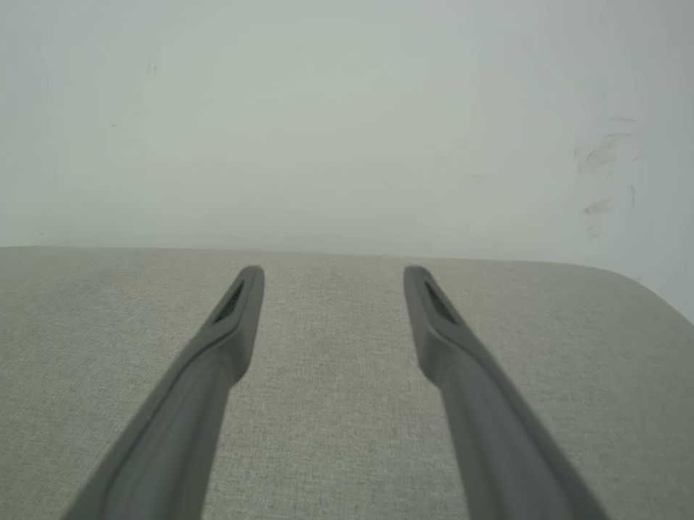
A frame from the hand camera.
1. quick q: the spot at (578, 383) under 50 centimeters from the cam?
yes
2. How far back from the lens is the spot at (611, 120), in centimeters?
54.3 centimeters
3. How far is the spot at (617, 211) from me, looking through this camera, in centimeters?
60.6 centimeters
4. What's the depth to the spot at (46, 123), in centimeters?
61.0 centimeters
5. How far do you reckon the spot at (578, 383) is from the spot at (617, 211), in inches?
17.9 inches
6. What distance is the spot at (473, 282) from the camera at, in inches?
16.8 inches
